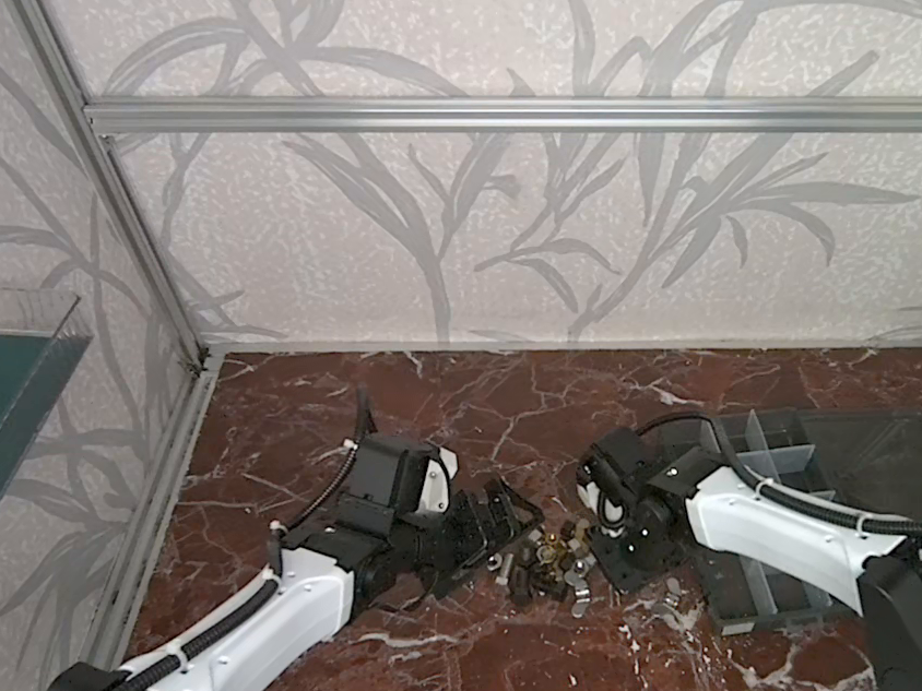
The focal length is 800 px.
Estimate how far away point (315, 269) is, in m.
1.171
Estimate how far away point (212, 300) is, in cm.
120.5
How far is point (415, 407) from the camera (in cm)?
117.6
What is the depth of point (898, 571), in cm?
51.9
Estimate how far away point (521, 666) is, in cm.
92.2
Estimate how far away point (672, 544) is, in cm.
76.4
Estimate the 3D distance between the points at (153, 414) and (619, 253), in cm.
72.3
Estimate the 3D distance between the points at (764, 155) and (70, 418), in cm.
92.8
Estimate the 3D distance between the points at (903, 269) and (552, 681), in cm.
78.5
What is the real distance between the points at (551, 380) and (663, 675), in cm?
47.1
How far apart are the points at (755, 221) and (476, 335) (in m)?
0.453
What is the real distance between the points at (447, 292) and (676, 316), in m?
0.355
